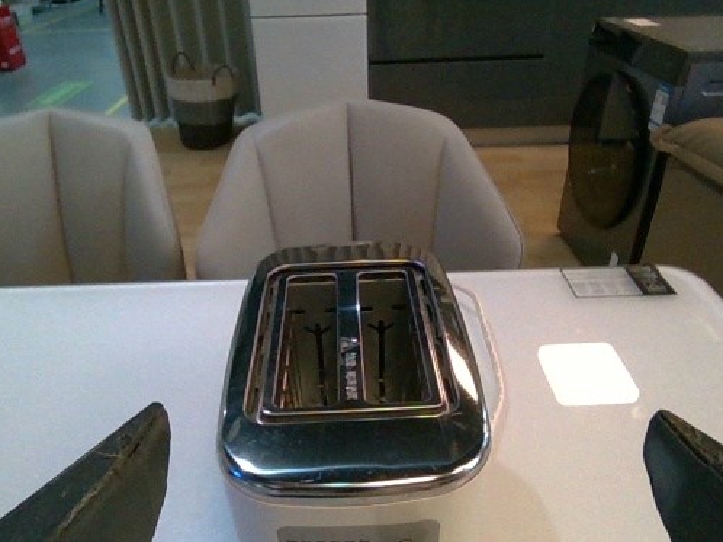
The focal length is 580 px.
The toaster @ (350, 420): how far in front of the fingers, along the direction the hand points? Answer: Still 16.0 centimetres.
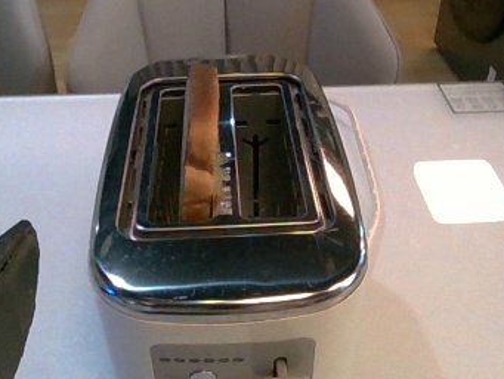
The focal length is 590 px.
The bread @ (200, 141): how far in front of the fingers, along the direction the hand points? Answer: Still 21.2 centimetres.
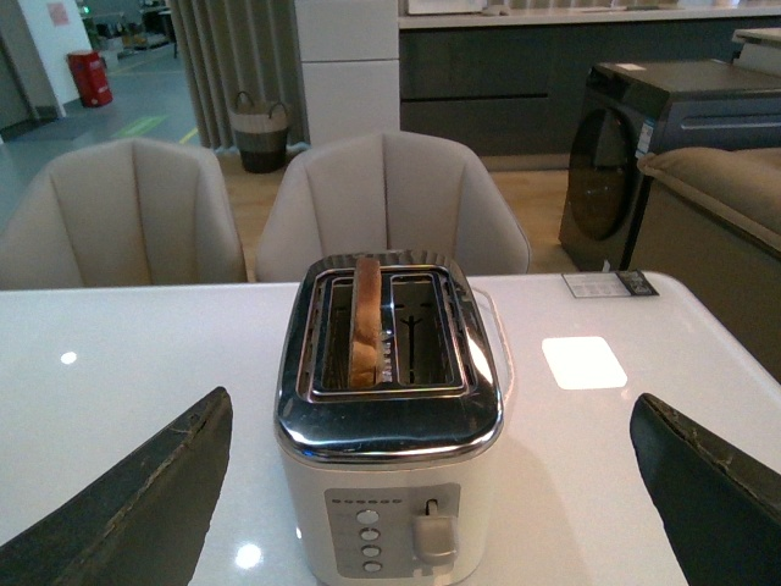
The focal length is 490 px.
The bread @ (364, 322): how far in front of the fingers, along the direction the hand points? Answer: Still 21.3 centimetres.
